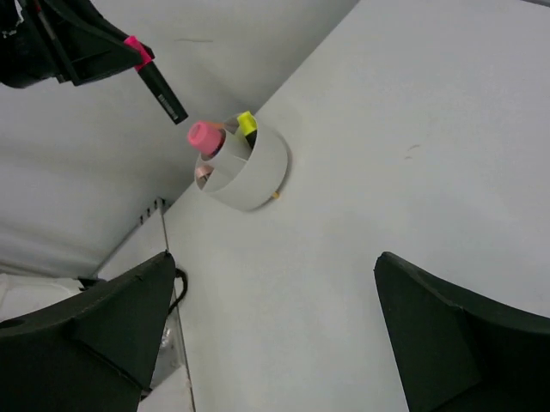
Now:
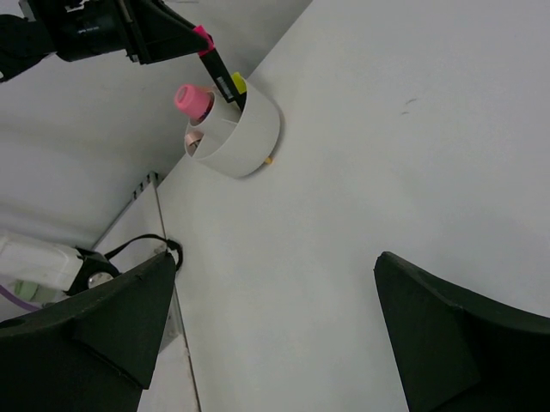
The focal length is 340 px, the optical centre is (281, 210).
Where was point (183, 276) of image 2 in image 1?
[187, 305]
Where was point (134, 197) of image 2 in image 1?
[140, 222]
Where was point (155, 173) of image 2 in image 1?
[163, 200]
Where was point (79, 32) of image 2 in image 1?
moved
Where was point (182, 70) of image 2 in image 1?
[194, 103]
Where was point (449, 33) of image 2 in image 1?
[450, 84]
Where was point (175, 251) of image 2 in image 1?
[180, 279]
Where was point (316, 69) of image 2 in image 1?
[324, 109]
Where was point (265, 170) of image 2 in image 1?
[272, 204]
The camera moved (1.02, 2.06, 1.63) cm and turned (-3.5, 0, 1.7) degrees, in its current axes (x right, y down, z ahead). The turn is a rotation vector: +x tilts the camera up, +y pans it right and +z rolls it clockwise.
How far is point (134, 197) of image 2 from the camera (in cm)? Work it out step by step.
In image 1: (140, 222)
Lens distortion: small
With the camera's turn undone = (140, 222) rotated by (3.5, 0, -1.7) degrees = (140, 205)
Parallax in y = 205 - 197 = 8 px, too small to triangulate
Estimated depth: about 84.9 cm
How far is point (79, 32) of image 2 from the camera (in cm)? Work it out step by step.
In image 1: it moved, so can't triangulate
Estimated depth: about 41.9 cm
